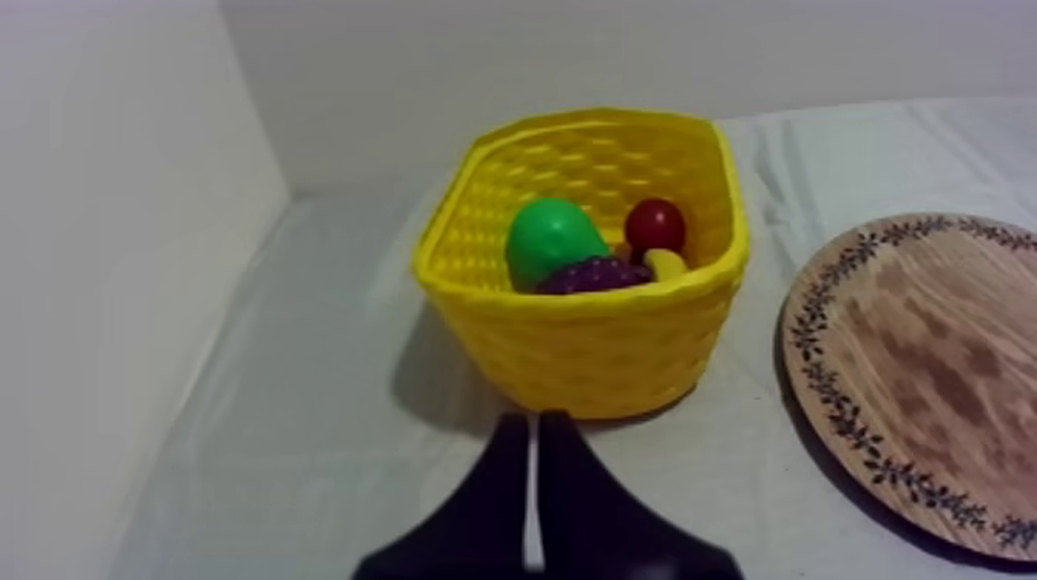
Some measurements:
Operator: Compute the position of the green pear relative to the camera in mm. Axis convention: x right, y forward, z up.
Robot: (22, 395, 37)
